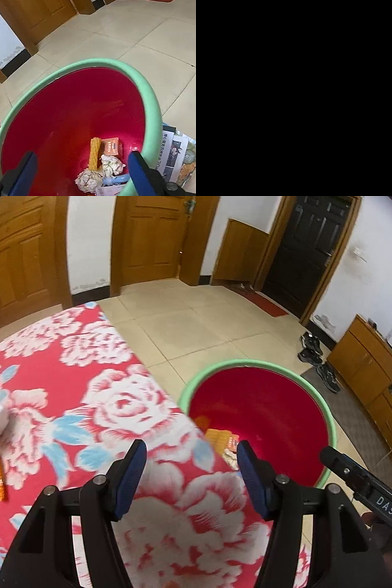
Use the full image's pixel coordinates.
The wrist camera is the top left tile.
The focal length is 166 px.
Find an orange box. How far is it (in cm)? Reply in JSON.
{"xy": [111, 147], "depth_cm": 37.6}
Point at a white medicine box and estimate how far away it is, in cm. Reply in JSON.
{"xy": [107, 192], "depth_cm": 30.4}
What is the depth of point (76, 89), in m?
0.296
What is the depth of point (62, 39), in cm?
163.5
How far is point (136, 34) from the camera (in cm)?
116.3
